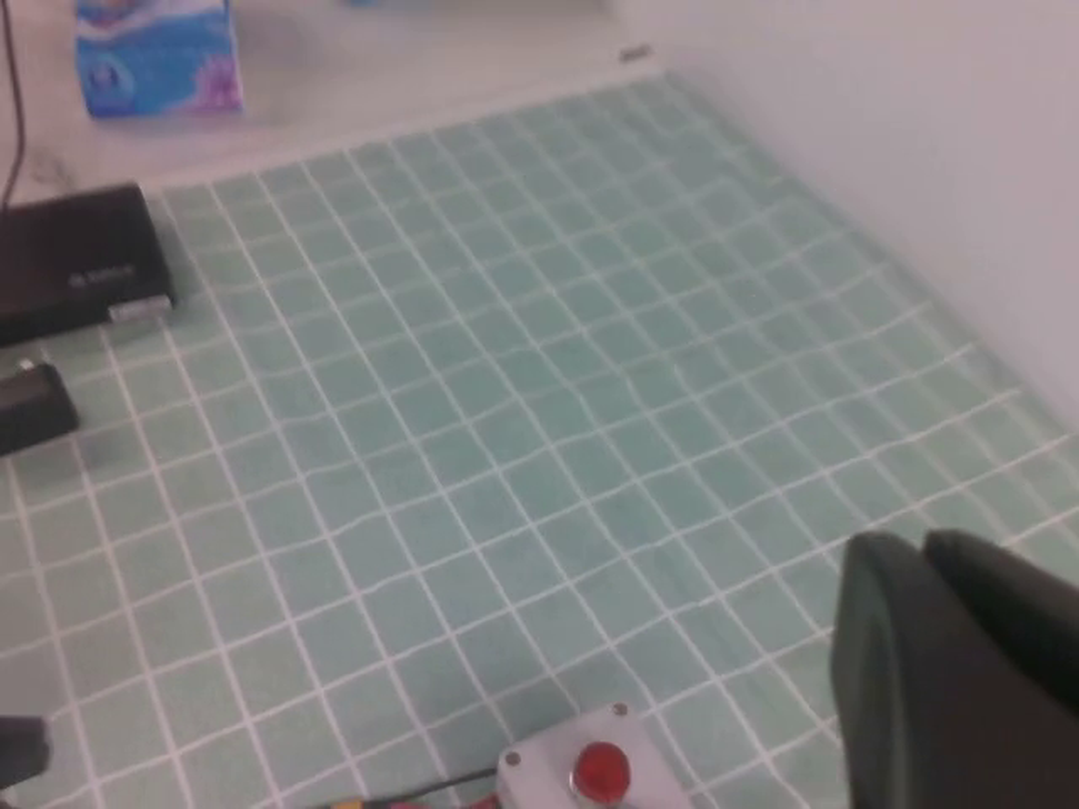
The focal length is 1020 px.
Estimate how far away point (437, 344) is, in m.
0.759
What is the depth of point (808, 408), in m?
0.736
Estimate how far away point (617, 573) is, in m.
0.629
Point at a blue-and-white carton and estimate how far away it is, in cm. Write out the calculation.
Pixel: (157, 51)
Edges: (77, 61), (237, 51)
Size in the image = √((237 − 77)² + (61 − 51)²) = 160 px
True size ≈ 13.8 cm
Depth = focal length × true size ÷ size in the image = 1020 × 13.8 ÷ 160 = 88.0 cm
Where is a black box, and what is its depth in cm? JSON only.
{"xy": [76, 263], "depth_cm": 75.0}
